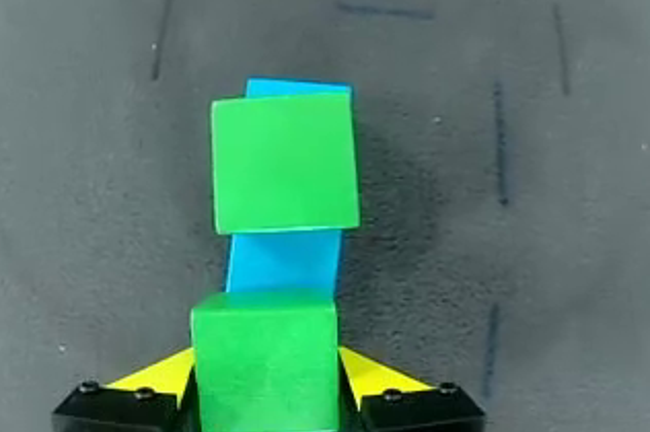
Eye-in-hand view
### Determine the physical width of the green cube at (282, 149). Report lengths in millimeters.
~30 millimetres

